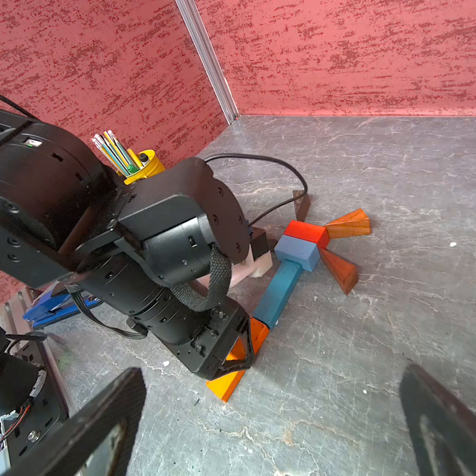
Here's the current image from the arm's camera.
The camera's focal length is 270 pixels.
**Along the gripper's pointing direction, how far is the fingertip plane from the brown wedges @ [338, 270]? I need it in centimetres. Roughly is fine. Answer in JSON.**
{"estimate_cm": 22}

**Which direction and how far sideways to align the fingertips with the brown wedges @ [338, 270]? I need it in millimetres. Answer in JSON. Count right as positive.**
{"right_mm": 86}

